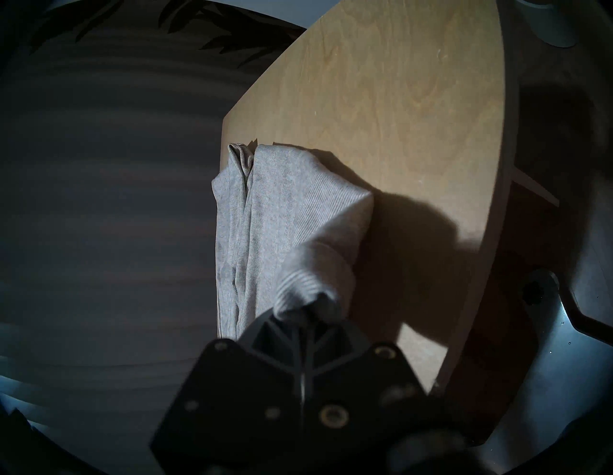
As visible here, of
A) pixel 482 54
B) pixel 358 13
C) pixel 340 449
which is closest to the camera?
pixel 340 449

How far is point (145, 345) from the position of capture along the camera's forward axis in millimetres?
1050

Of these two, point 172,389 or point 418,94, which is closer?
point 418,94

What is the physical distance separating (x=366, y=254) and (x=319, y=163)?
0.229 ft

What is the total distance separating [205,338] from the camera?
3.910 feet

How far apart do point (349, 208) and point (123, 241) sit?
1115mm

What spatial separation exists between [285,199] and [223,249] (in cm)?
29.3

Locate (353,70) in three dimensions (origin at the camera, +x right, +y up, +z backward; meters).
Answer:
(0.031, 0.102, -0.134)

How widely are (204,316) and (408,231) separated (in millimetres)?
1265

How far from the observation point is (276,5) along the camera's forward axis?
389 millimetres

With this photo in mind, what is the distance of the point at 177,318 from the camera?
109.7 cm

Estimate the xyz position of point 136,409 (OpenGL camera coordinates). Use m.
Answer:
(-0.956, -0.996, -1.081)

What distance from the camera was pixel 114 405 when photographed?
101.8 cm

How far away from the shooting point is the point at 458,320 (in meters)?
0.083

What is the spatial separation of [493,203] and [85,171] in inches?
47.18

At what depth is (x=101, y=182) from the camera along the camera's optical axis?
2.696 ft

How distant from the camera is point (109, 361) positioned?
0.977 m

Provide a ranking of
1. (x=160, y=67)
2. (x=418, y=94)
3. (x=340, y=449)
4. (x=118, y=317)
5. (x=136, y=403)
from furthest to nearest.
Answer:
1. (x=136, y=403)
2. (x=118, y=317)
3. (x=160, y=67)
4. (x=418, y=94)
5. (x=340, y=449)

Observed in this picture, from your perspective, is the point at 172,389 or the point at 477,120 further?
the point at 172,389

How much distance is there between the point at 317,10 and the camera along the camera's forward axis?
0.397 meters

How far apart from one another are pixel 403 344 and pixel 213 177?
3.504 feet

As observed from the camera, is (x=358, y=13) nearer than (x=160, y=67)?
Yes

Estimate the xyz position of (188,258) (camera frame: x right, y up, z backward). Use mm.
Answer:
(-534, -106, -1054)
